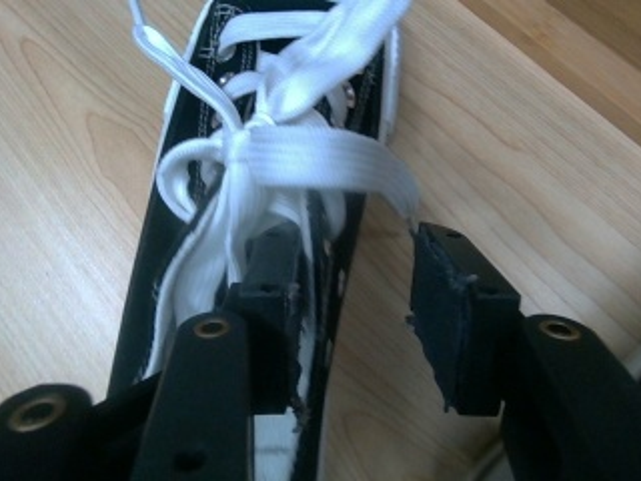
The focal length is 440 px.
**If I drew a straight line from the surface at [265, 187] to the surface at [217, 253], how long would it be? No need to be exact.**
roughly 0.02 metres

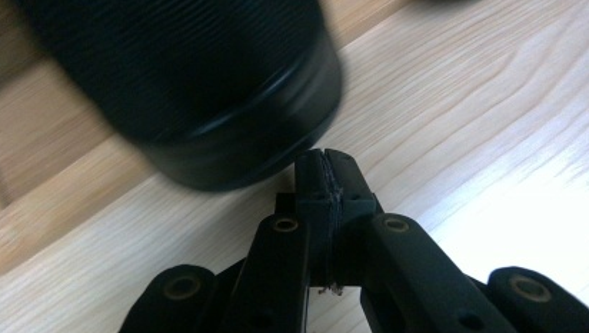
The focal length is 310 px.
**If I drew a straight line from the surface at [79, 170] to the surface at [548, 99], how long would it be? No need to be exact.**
roughly 0.19 metres

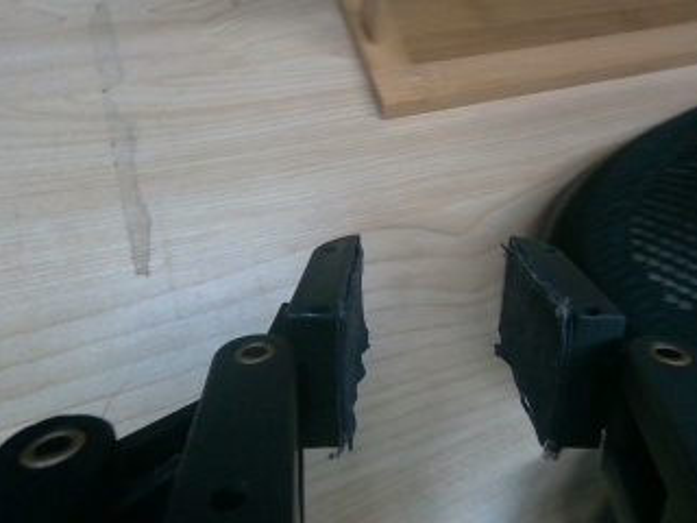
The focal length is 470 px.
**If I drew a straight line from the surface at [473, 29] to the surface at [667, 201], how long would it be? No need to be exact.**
roughly 0.14 metres

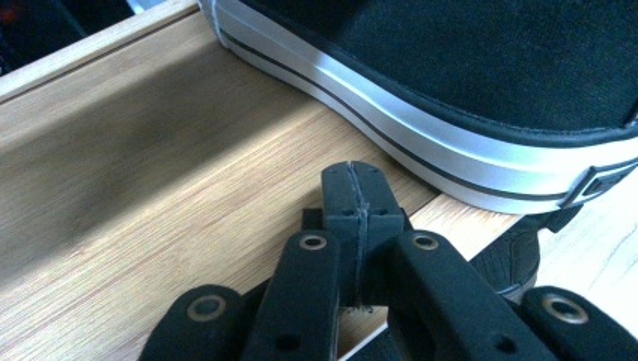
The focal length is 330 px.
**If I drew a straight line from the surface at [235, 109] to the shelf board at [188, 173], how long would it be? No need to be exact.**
roughly 0.04 metres

